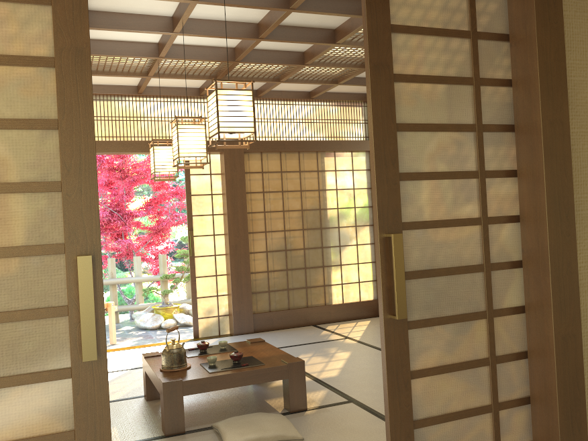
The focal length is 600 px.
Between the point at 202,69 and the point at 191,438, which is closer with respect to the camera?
the point at 191,438

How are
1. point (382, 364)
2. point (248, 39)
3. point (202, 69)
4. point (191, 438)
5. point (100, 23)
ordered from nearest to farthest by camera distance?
point (382, 364)
point (191, 438)
point (100, 23)
point (248, 39)
point (202, 69)

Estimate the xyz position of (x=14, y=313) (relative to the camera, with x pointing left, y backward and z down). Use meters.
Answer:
(0.78, -1.68, 0.26)

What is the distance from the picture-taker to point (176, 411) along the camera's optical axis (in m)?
3.90

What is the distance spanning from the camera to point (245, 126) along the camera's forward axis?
3363 millimetres

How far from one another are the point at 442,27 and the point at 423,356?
1.24 m

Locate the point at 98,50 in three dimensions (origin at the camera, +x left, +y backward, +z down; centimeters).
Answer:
(172, -524, -149)

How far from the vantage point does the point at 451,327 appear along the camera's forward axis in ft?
7.31

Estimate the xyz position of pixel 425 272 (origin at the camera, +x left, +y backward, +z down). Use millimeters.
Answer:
(-483, -2185, 193)

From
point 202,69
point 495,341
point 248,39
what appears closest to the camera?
point 495,341

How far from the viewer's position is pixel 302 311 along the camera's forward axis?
24.9 ft

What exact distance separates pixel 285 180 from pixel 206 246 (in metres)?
1.30

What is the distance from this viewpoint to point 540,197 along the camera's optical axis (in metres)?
2.20

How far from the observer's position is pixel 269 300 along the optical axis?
747cm

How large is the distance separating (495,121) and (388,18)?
0.59 m

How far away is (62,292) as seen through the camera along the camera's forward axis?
68.2 inches

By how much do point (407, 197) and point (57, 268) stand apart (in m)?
1.21

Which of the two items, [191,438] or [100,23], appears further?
[100,23]

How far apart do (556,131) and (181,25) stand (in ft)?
10.6

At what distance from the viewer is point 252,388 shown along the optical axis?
4870 millimetres

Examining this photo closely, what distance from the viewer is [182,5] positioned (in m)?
4.39

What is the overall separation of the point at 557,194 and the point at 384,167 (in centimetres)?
67

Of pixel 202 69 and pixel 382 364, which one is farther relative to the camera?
pixel 202 69
